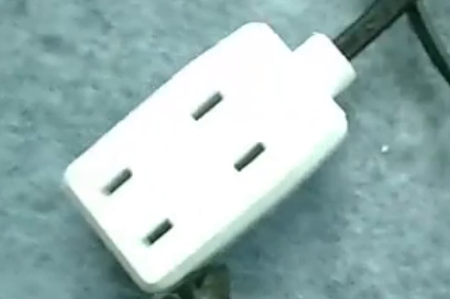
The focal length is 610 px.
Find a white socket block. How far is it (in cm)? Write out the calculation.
Location: (243, 123)
Endpoints: (103, 241), (336, 46)
Span in the image = √((336 − 103)² + (241 − 46)²) = 304 px
Physical span ≈ 5.4 cm
Depth = focal length × physical span ÷ span in the image = 610 × 5.4 ÷ 304 = 10.8 cm
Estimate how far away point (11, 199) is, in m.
0.130
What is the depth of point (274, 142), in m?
0.106
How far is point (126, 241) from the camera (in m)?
0.107
